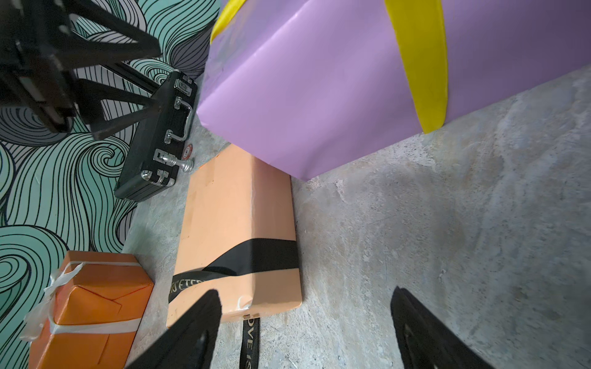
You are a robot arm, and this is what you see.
### Tell me the distance between the camera and the spot at pixel x=468, y=81.
Maybe 13.5 cm.

### Depth reading at the spot at pixel x=210, y=16?
Around 53.0 cm.

### What depth does the camera see the spot at pixel x=110, y=181 at?
Around 61.5 cm.

